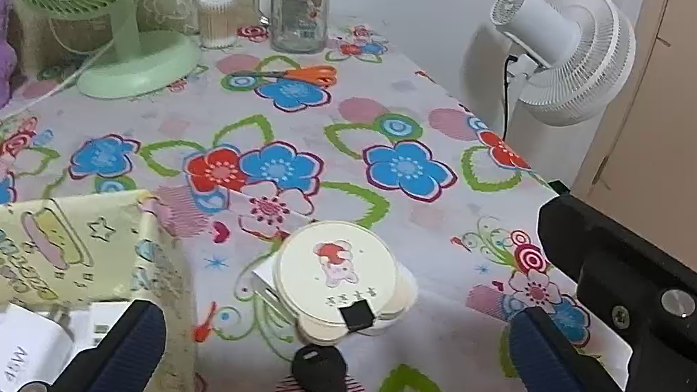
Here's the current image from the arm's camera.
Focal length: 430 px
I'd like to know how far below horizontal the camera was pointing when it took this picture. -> around 42°
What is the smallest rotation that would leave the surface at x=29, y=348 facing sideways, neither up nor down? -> around 84°
